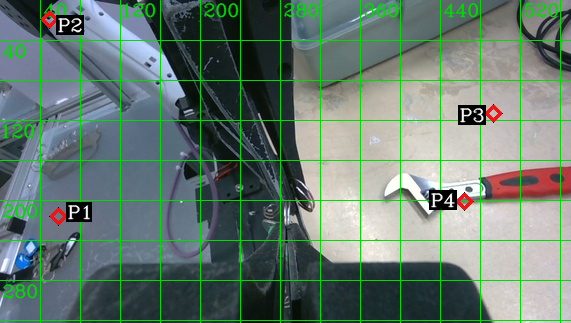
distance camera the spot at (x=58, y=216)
57.1 centimeters
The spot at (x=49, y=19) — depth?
36.1 centimeters
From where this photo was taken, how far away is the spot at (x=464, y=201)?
37.9 centimeters
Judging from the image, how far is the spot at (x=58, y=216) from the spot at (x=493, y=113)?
79.3 centimeters
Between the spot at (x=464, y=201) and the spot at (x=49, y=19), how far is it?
57.7 centimeters
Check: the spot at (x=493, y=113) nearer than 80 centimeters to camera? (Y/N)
Y
